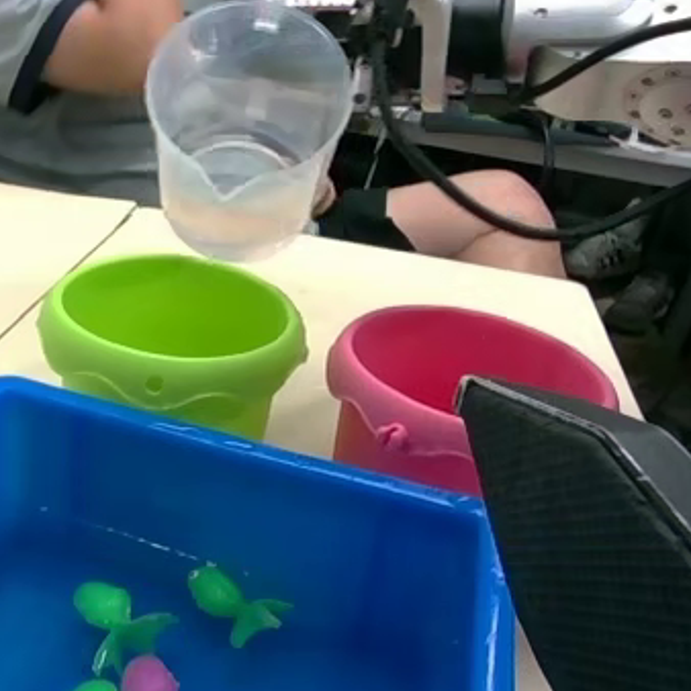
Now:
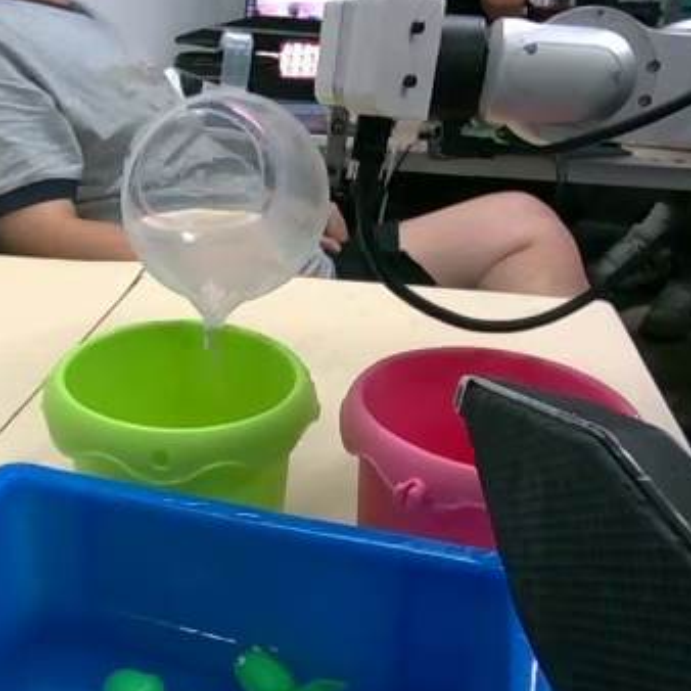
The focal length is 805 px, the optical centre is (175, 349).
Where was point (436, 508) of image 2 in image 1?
[415, 452]
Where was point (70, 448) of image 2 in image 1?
[63, 367]
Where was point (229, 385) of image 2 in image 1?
[219, 324]
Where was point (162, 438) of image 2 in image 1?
[157, 363]
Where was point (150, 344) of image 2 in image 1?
[145, 275]
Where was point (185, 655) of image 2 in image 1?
[159, 573]
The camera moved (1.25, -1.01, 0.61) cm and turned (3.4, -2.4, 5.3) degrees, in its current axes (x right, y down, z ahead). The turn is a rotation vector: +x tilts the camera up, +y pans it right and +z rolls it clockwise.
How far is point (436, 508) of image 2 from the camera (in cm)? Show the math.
Match in image 1: (415, 452)
Lens distortion: small
Without the rotation = (415, 452) rotated by (-3.4, 2.4, -5.3) degrees = (465, 478)
Shift in y = 478 - 508 = -30 px
Pixels from centre = 478 - 349 = 129 px
Depth = (focal length * move down - pixels from centre * move ahead) / shift = (805 * (-1.01) - 129 * 0.61) / (-30) = (-813.05 - 78.69) / (-30) = -891.74 / (-30) = 29.7 cm
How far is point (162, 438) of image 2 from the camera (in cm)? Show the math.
Match in image 1: (157, 363)
Lens distortion: small
Without the rotation = (157, 363) rotated by (-3.4, 2.4, -5.3) degrees = (194, 411)
Shift in x = 194 - 162 = 32 px
Pixels from centre = 194 - 175 = 19 px
Depth = (focal length * move right - pixels from centre * move ahead) / shift = (805 * 1.25 - 19 * 0.61) / 32 = (1006.25 - 11.59) / 32 = 994.66 / 32 = 31.1 cm
